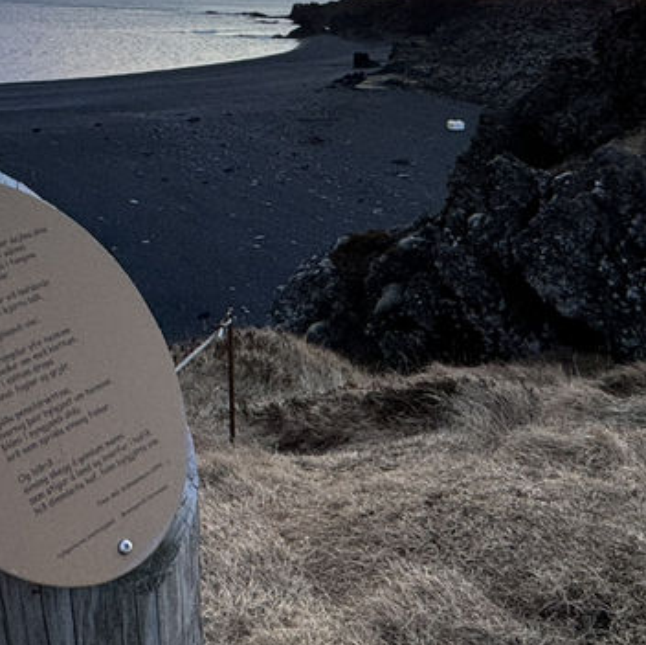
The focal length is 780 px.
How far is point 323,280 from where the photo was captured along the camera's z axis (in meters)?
11.6

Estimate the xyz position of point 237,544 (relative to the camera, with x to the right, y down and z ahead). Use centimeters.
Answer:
(-50, 128, 462)

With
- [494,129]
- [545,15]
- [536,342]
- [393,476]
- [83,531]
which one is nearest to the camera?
[83,531]

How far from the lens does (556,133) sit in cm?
1317

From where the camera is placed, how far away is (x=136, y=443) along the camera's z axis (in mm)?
1870

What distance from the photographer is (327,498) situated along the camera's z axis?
5378 millimetres

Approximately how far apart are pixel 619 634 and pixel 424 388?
359 cm

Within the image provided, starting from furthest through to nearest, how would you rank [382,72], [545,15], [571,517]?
[545,15], [382,72], [571,517]

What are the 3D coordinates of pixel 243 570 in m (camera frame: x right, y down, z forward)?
(-0.45, 1.35, 4.38)

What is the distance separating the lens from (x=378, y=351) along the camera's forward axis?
9766 mm

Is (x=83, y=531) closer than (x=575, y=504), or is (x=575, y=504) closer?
(x=83, y=531)

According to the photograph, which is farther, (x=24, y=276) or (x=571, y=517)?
(x=571, y=517)

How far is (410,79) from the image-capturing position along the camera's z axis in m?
36.7

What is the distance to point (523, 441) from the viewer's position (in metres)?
5.93

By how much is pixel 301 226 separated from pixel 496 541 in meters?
11.9

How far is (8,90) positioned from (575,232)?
27981 millimetres

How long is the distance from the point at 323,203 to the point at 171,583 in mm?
16084

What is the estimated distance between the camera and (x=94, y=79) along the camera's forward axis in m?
34.7

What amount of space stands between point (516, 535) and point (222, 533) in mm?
1682

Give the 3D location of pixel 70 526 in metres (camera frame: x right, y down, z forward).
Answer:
(-0.54, 0.44, 1.67)

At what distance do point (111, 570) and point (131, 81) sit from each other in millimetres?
35615

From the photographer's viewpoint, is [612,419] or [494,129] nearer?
[612,419]

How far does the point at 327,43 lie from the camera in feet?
222
